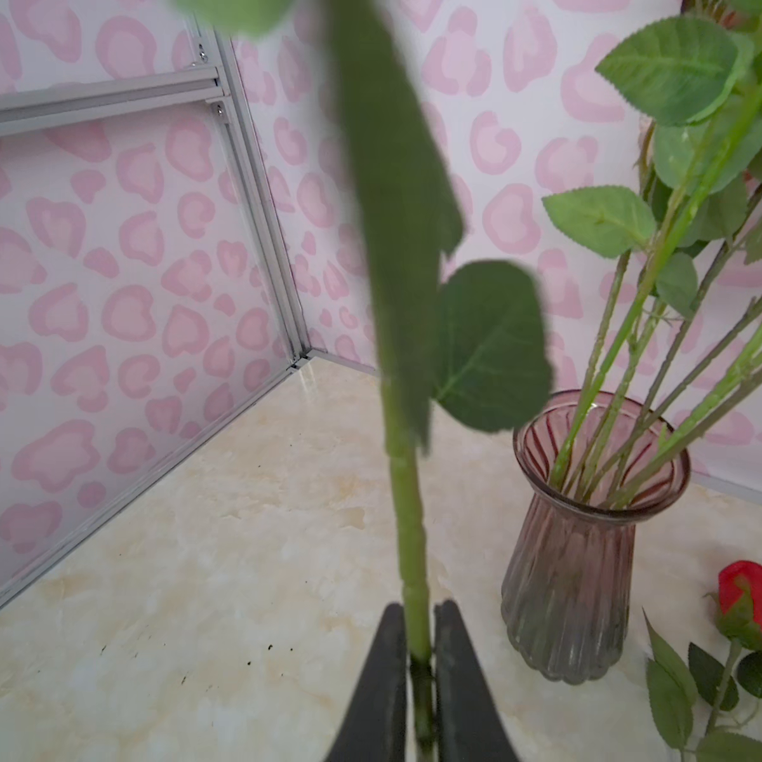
If someone looked at this image through the back of the sheet, on which side of the red rose at (761, 612) would they see the vase, left or right?
Right.
Which way should the gripper move sideways to back away from the vase, left or right, from the camera's view?
Left.
